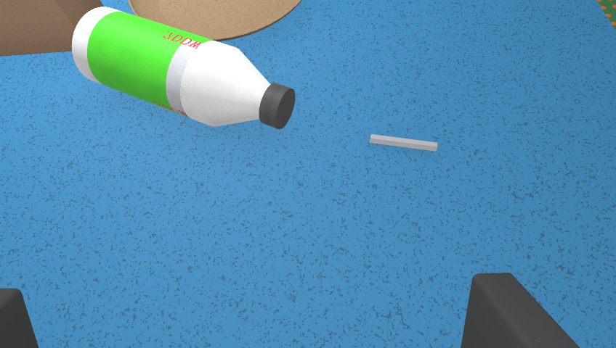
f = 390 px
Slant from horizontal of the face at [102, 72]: 72°
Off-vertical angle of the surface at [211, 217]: 90°
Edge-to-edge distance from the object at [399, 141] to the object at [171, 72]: 6.0 cm
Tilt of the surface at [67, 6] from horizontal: 90°
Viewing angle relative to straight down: 28°
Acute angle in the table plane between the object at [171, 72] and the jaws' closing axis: 27°
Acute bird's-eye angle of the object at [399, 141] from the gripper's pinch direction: 13°
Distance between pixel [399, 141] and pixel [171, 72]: 16.7 cm
